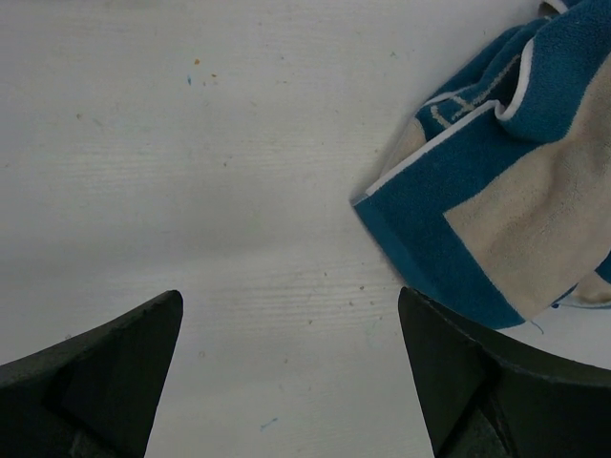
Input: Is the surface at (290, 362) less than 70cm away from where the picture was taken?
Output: yes
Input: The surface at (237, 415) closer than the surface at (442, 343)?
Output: no
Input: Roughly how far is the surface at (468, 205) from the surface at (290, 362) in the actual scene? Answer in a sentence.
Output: Between the surface at (468, 205) and the surface at (290, 362), the distance is 18.2cm.
